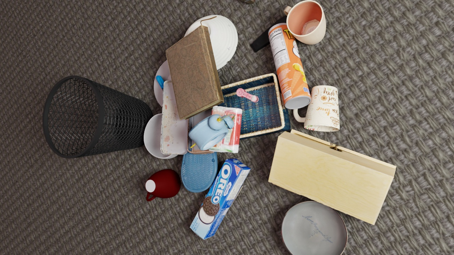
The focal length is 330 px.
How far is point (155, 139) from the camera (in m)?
0.932
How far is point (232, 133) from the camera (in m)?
0.801
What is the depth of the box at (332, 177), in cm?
75.6
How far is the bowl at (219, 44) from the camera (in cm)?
91.4
